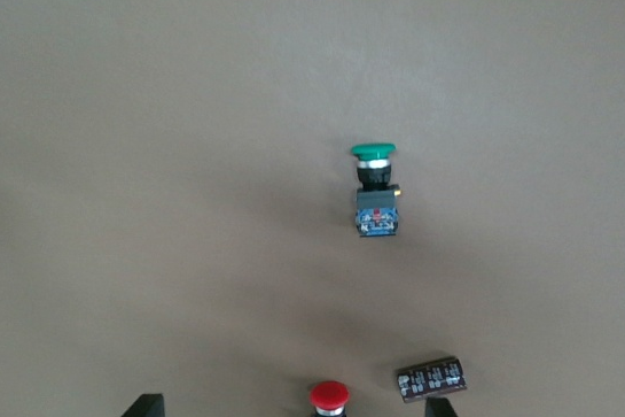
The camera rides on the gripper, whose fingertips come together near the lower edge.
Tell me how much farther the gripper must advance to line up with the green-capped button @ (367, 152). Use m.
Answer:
0.23 m
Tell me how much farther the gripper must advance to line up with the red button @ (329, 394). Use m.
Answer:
0.26 m
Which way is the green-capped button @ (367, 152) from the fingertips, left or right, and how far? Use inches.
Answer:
2 in right
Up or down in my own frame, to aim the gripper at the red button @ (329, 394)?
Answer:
down
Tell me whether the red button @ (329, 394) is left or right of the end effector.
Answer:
right
